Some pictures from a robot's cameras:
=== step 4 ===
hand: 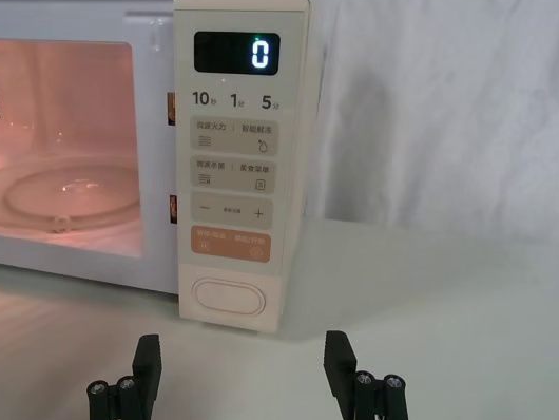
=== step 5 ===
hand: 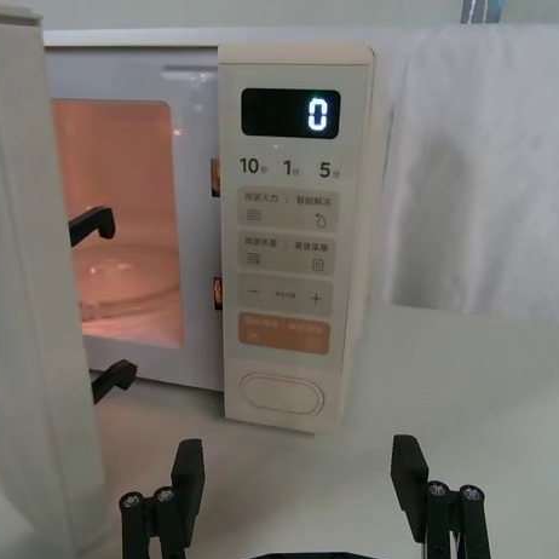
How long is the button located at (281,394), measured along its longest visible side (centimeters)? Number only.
5.7
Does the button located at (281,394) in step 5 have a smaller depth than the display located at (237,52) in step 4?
no
